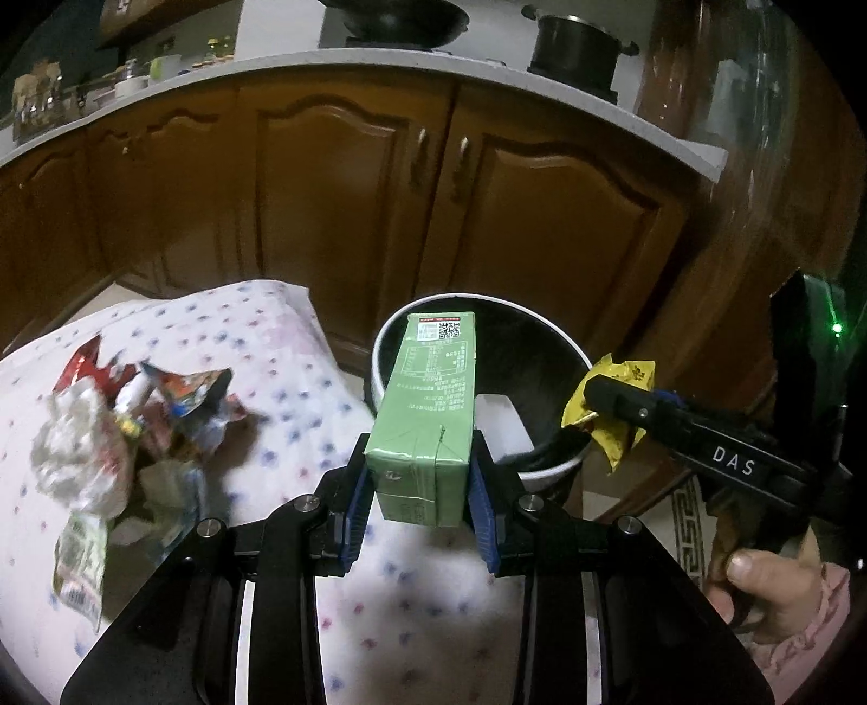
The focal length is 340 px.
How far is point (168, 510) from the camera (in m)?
0.119
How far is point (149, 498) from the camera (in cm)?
11.5
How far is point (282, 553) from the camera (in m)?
0.056
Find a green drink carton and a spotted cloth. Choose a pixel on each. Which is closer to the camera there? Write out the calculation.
Green drink carton: pixel (416, 451), depth ≈ 9.8 cm
Spotted cloth: pixel (416, 627), depth ≈ 13.7 cm
Compare the depths: 9.8 < 13.7
Closer to the camera: green drink carton
